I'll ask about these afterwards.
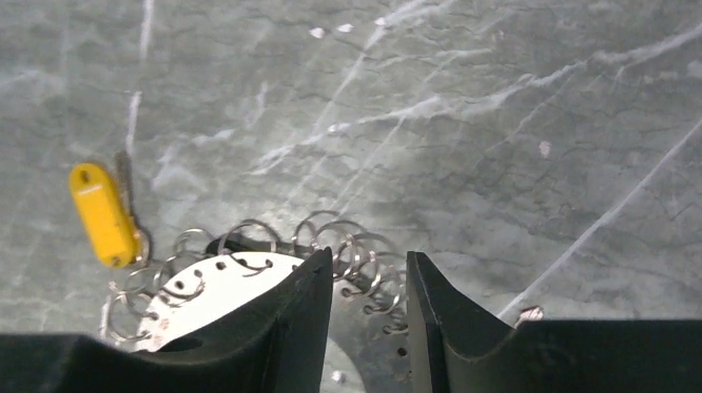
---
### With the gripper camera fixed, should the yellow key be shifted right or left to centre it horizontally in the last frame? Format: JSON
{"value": "right"}

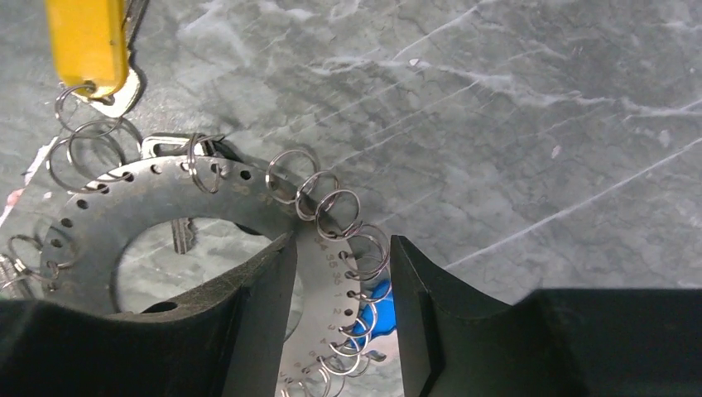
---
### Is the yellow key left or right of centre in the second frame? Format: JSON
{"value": "left"}

